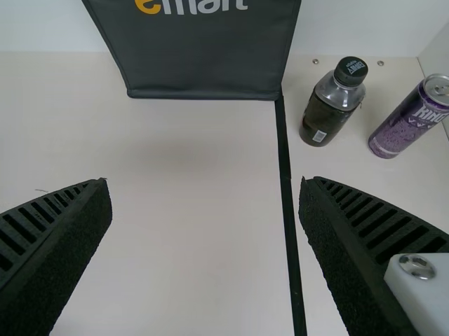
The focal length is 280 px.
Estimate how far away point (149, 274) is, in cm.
40.3
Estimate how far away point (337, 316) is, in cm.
38.5
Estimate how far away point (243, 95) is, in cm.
53.7
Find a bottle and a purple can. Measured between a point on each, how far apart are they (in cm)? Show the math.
Bottle: pixel (331, 108), depth: about 39.8 cm
Purple can: pixel (409, 122), depth: about 40.2 cm
Gap across the image: about 11.9 cm
Depth gap = 40.2 - 39.8 = 0.4 cm
Distance = sqrt(gap across the image^2 + depth gap^2) = sqrt(11.9^2 + 0.4^2) = 11.9 cm
